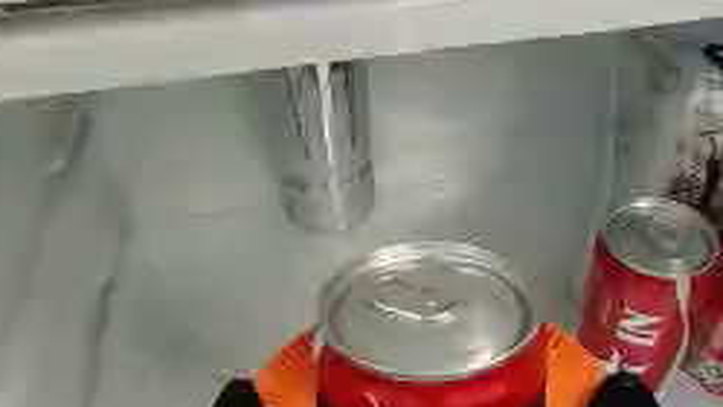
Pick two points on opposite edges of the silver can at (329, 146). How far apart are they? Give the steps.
Real span: about 5.9 cm
Opposite edges: (277, 150), (369, 144)
Apparent span = sqrt((369 - 277)^2 + (150 - 144)^2) = 92 px
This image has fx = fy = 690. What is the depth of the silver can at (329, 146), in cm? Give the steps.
Distance = focal length * real span / apparent span = 690 * 5.9 / 92 = 44.3 cm
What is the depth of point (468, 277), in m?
0.161
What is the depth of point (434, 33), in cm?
18.2
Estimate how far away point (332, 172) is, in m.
0.447
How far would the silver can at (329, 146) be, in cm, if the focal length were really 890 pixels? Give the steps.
Distance = focal length * real span / apparent span = 890 * 5.9 / 92 = 57.1 cm
